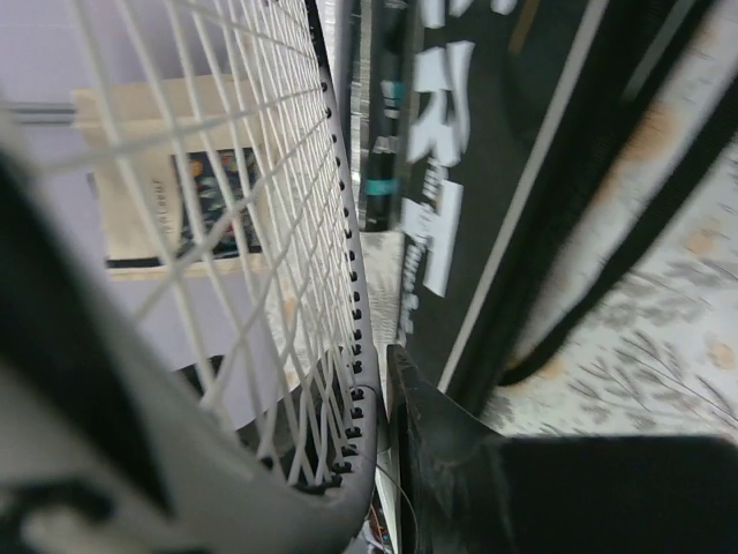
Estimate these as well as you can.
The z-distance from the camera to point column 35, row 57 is 716 mm.
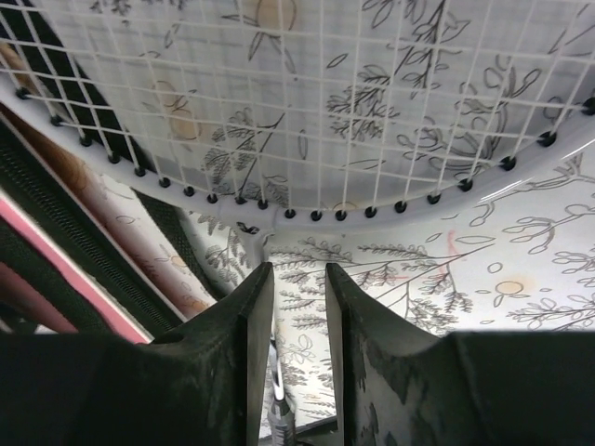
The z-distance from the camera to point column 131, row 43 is 98 mm.
